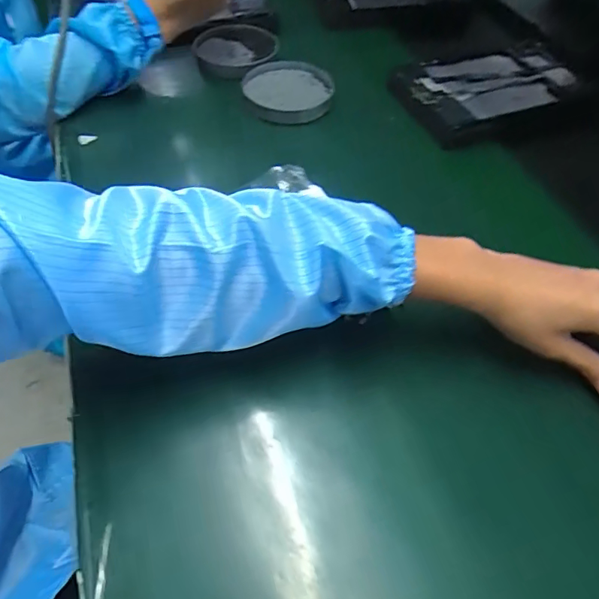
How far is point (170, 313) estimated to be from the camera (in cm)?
28.0

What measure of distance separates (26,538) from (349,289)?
12.60 inches

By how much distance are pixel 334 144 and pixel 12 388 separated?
3.468 feet

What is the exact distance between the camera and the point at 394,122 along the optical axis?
592 millimetres

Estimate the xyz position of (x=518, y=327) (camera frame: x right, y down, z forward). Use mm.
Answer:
(159, 20, 336)

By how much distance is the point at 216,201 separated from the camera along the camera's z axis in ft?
0.96

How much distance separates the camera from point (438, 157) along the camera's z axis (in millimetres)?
578

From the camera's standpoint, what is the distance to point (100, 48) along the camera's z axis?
21.83 inches

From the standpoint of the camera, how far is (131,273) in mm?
246

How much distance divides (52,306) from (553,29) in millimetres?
1453

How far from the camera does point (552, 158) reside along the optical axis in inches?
23.86

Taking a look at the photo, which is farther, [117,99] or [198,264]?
[117,99]

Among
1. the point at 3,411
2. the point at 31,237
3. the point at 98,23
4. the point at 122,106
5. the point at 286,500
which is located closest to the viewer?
the point at 31,237

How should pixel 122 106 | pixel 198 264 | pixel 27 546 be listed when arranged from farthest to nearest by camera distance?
pixel 122 106 → pixel 27 546 → pixel 198 264

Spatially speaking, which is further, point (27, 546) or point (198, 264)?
point (27, 546)

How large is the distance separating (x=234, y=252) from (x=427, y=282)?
0.14 metres

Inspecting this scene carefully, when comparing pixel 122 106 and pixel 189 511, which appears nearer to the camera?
pixel 189 511

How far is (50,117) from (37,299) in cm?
42.7

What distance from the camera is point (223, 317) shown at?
0.967 ft

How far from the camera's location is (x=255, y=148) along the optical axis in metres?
0.64

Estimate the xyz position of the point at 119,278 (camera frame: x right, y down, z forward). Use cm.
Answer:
(-9.5, -1.1, 24.3)

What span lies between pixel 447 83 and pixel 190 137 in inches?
13.93

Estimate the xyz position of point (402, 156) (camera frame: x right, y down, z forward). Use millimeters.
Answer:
(131, -181, 587)
